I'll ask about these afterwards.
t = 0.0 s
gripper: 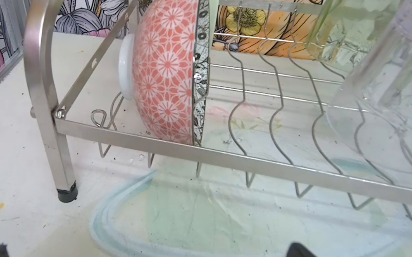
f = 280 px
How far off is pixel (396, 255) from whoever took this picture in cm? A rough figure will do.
~25cm.
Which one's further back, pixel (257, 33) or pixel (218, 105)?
Pixel (257, 33).
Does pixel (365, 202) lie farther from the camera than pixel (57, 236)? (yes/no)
Yes.
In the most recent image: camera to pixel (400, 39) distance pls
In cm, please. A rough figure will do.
~21cm.
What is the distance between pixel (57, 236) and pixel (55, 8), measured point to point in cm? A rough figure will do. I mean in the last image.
~15cm.
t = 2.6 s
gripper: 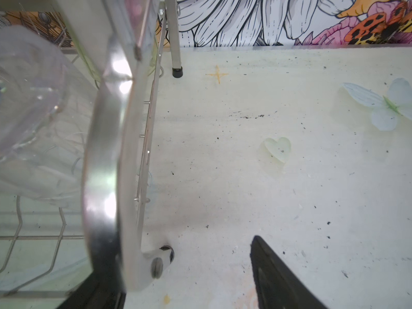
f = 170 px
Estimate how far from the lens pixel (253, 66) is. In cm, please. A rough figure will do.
~28cm.
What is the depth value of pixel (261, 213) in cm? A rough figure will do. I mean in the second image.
~20cm.
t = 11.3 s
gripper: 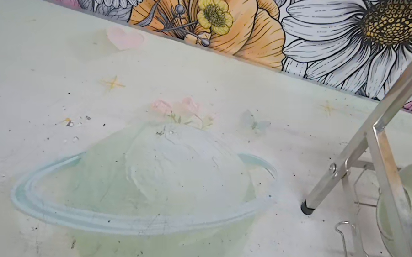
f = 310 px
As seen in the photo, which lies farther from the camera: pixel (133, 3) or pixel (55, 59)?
Pixel (133, 3).
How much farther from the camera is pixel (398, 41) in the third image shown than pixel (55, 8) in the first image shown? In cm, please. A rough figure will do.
32cm.
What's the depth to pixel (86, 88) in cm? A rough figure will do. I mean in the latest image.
~42cm.
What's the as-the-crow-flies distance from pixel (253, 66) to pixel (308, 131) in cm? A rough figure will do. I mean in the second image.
~13cm.
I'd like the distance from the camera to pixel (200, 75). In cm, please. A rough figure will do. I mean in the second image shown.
~27cm.
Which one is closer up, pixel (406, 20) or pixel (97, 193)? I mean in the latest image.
Pixel (97, 193).
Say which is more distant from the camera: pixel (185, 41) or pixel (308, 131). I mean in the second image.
Pixel (185, 41).
